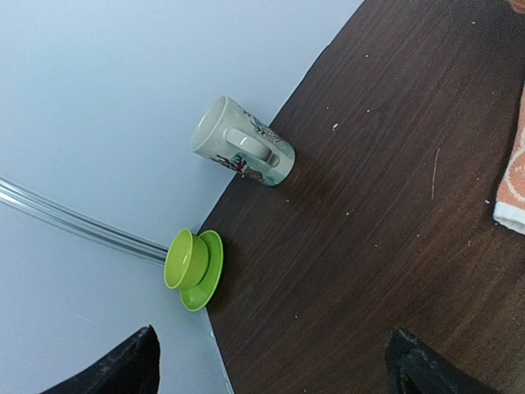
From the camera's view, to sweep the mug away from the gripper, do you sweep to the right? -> no
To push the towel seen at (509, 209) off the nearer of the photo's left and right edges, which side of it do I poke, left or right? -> left
